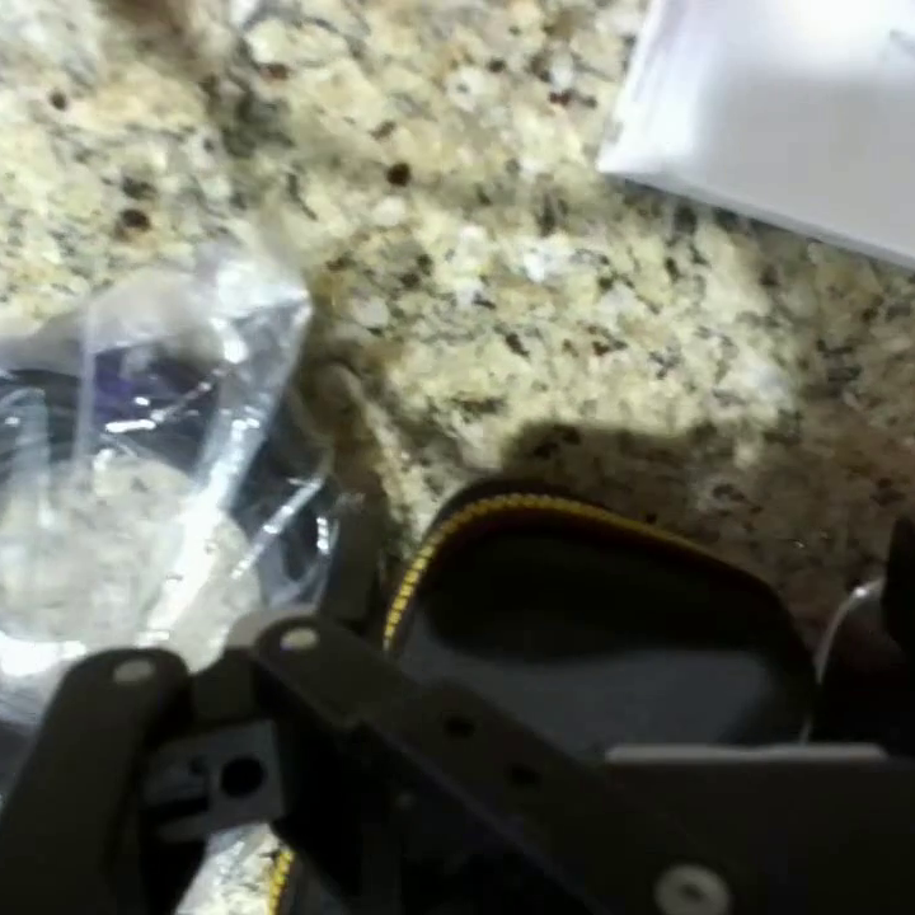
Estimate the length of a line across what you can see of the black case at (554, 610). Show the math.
Physical size ≈ 9.4 cm
Opposite edges: (422, 544), (799, 733)
Size in pixels = √((799 - 422)² + (733 - 544)²) = 422 px
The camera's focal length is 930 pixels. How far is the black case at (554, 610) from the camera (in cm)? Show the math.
Depth = focal length · physical size / size in pixels = 930 · 9.4 / 422 = 20.7 cm
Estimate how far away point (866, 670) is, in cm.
26.9
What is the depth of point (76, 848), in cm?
8.2
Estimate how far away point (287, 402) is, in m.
0.20
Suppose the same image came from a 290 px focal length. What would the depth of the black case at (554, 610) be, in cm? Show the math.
Depth = focal length · physical size / size in pixels = 290 · 9.4 / 422 = 6.5 cm
